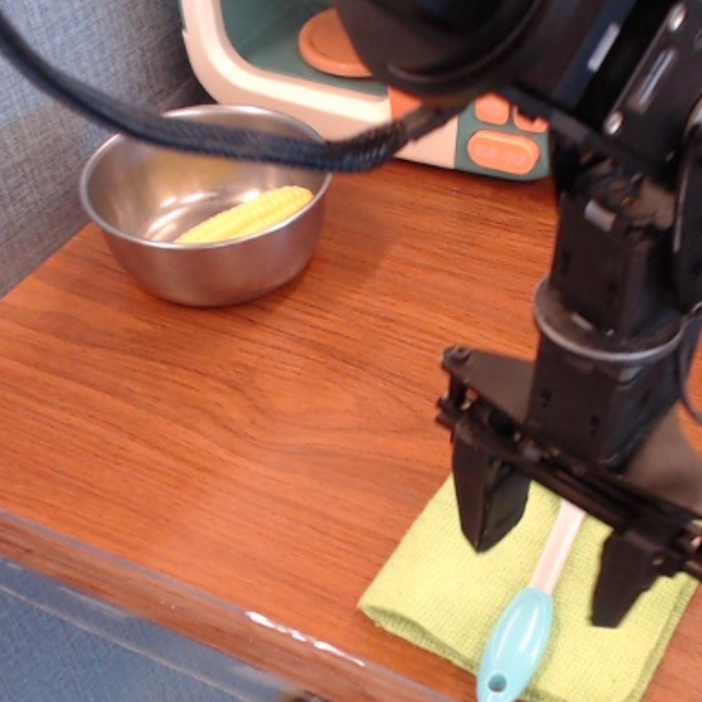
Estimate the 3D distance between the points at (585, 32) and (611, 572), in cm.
17.2
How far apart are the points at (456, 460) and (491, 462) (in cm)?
1.3
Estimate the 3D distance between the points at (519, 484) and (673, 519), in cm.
6.8
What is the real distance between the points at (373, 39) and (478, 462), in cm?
17.6
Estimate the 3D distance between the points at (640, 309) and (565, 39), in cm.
8.8
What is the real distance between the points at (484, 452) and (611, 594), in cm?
5.7
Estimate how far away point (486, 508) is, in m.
0.357
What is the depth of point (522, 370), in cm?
34.2
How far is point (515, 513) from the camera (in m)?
0.382
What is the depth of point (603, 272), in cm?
27.4
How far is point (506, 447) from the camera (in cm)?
34.6
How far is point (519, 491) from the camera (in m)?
0.374
